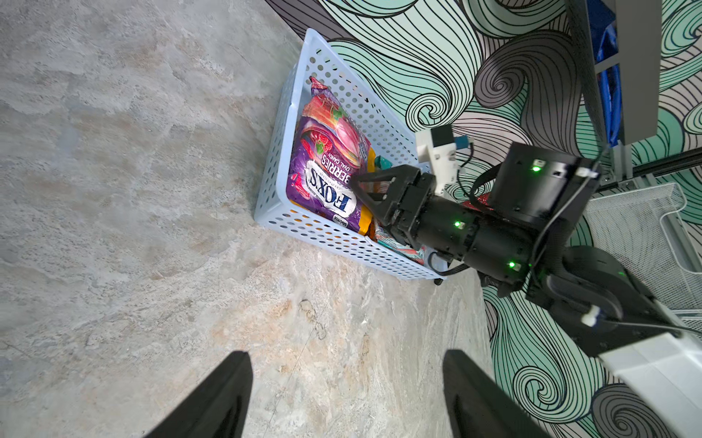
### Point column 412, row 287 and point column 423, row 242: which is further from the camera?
Point column 412, row 287.

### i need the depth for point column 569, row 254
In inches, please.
About 9.1 inches.

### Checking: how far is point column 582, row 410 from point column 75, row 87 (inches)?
About 41.5 inches.

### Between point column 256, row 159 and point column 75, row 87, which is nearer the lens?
Point column 75, row 87.

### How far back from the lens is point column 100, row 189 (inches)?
About 7.9 inches.

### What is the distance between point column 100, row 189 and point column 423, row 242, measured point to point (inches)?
About 12.2 inches.

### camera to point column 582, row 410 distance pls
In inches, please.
About 23.8 inches.

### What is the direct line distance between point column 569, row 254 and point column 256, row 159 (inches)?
About 13.9 inches.

